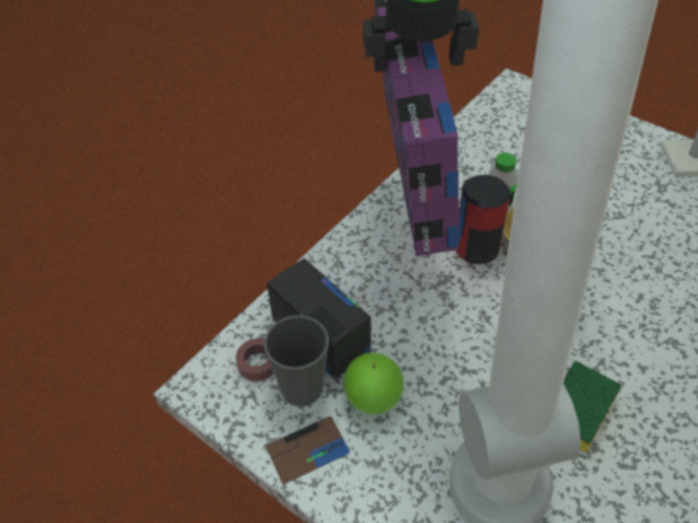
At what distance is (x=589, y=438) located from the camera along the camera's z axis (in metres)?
0.836

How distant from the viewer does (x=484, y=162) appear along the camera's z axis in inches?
47.01

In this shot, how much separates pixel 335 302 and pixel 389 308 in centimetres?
11.7

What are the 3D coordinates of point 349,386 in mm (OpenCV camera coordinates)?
(0, 147, 861)

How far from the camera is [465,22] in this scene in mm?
774

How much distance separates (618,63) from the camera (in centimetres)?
41.6

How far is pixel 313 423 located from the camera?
88.4 cm

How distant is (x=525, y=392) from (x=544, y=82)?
29.6 centimetres

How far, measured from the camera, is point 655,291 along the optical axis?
1.009 m

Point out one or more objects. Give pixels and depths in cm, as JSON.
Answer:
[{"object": "box", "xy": [325, 309], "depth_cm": 90.0}, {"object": "cup", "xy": [297, 350], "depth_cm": 90.4}, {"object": "can", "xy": [481, 218], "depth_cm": 97.2}]

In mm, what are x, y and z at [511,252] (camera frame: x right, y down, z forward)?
(125, -7, 555)

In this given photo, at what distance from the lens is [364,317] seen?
0.891 meters

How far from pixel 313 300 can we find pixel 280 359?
83mm

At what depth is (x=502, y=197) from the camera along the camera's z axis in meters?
0.962

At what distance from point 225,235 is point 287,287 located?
1.151 metres
